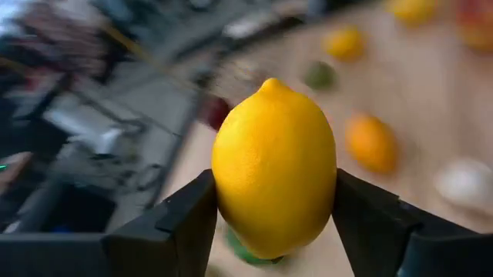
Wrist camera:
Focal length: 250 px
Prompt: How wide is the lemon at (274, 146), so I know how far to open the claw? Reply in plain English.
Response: The lemon at (274, 146): about 5.2 centimetres.

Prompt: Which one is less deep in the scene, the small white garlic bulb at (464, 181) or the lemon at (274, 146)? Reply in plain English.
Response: The lemon, I think.

